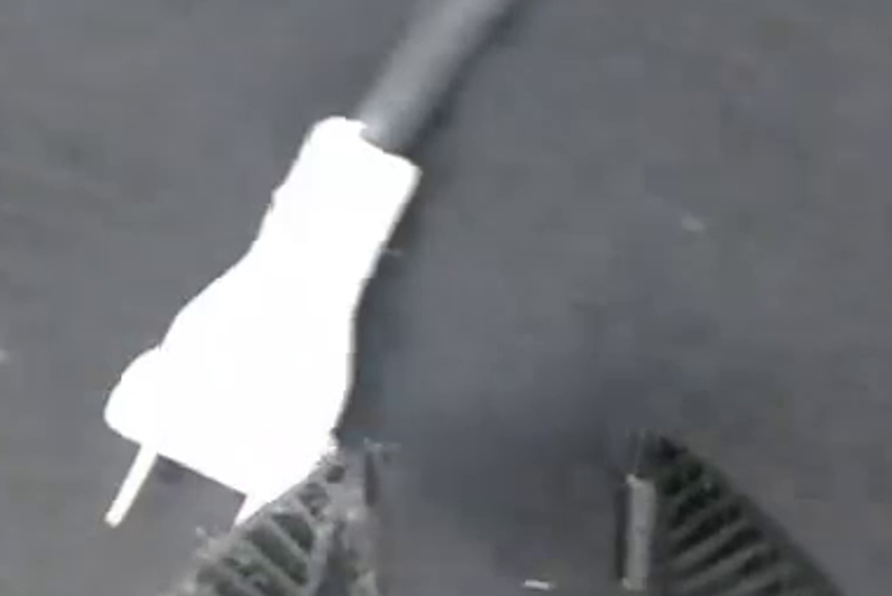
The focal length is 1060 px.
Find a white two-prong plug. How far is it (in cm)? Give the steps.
Location: (239, 398)
Edges: (184, 466), (415, 169)
Span in pixels = sqrt((415 - 184)**2 + (466 - 169)**2) = 376 px
Actual span ~ 4.5 cm
Depth = focal length * actual span / span in pixels = 1060 * 4.5 / 376 = 12.7 cm
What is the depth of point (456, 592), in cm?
13.8
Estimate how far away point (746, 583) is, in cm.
10.3
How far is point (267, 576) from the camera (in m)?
0.10
